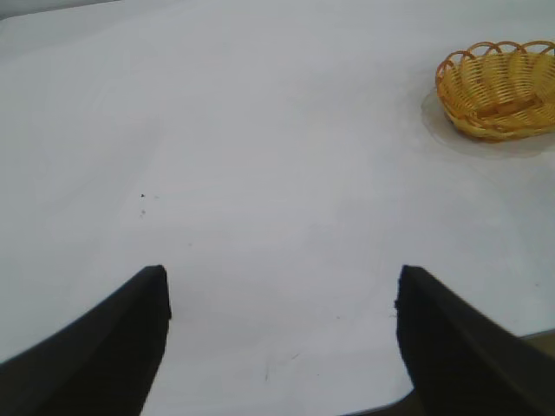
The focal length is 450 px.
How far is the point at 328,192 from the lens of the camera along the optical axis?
43.1 cm

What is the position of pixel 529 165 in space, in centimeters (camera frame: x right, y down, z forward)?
(23.9, -3.0, 43.8)

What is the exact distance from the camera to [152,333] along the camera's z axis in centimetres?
10.9

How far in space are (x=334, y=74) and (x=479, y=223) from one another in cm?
23.9

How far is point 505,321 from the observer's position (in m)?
0.353

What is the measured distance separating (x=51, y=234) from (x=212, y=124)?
0.633ft

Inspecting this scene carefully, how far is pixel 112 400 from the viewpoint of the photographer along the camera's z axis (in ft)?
0.288

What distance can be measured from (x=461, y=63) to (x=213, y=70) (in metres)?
0.282

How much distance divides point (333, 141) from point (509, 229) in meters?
0.185

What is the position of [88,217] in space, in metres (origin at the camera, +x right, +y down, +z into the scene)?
(-0.185, 0.020, 0.428)

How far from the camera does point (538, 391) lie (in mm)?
67

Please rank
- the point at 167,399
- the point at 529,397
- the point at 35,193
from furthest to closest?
the point at 35,193, the point at 167,399, the point at 529,397

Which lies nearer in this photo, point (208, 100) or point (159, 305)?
point (159, 305)

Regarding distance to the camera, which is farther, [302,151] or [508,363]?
[302,151]

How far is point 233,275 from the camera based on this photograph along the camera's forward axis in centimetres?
38.6

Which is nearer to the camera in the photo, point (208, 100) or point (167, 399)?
point (167, 399)

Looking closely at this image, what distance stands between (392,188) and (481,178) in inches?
3.40

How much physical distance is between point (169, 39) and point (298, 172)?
28.0 centimetres

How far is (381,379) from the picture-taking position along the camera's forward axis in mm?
334

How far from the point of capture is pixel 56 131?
49.7cm

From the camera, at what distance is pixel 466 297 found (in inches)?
14.38

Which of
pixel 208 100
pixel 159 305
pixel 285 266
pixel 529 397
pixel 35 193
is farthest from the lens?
pixel 208 100

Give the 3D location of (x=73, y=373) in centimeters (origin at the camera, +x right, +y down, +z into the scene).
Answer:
(-3.3, 2.8, 7.2)
